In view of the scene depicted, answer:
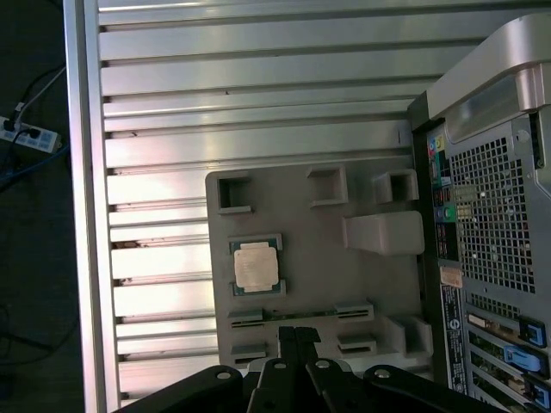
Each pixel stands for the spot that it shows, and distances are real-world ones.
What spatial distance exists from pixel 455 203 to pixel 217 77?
27.5 cm

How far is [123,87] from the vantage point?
1.211ft

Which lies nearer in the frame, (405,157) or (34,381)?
(405,157)

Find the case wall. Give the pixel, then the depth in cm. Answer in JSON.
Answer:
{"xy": [482, 198], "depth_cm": 27.5}

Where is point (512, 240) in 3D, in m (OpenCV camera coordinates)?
(0.172, 0.021, 0.243)

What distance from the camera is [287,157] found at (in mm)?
371

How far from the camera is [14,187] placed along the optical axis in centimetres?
115.4

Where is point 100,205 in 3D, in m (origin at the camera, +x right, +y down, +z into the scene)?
(-0.186, -0.007, 0.362)

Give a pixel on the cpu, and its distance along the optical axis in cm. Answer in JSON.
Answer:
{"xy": [256, 266], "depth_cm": 34.3}

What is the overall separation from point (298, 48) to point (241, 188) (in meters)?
0.17

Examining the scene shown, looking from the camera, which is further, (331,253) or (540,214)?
(331,253)

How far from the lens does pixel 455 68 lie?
0.883ft

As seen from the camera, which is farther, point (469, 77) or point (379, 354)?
point (379, 354)

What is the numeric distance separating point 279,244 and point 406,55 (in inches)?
10.01

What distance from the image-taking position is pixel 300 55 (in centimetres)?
37.6

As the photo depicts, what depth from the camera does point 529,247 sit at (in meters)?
0.23

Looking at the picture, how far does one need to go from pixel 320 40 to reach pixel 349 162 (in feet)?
0.46

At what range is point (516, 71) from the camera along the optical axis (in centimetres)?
21.7

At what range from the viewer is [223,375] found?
106 millimetres

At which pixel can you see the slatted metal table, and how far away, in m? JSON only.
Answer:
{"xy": [250, 95], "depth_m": 0.373}
